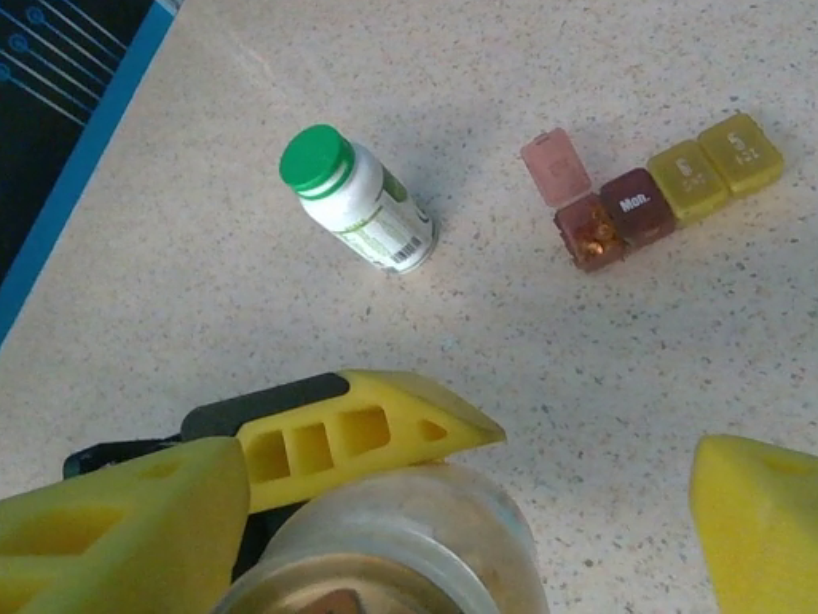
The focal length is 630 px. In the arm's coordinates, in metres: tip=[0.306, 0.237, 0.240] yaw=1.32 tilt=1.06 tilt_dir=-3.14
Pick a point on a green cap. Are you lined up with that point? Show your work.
Green cap: at (318, 152)
Where the gripper would land, going straight down: (684, 562)
Gap right in the image ≈ -0.137 m
Gap up in the image ≈ 0.192 m
Image right, in the arm's axes = (cos(yaw), sin(yaw)) = (cos(1.32), sin(1.32)) = (0.248, 0.969)
Image up, in the arm's axes = (-sin(yaw), cos(yaw)) = (-0.969, 0.248)
Move = gap right × image right + gap up × image up = -0.137 × (0.248, 0.969) + 0.192 × (-0.969, 0.248) = (-0.220, -0.085) m
New position = tip + move = (0.306, 0.237) + (-0.220, -0.085) = (0.086, 0.152) m
Length of the move = √((-0.220)² + (-0.085)²) = 0.236 m
Lined up (within 0.02 m)? 0.236 ≥ 0.02, so no
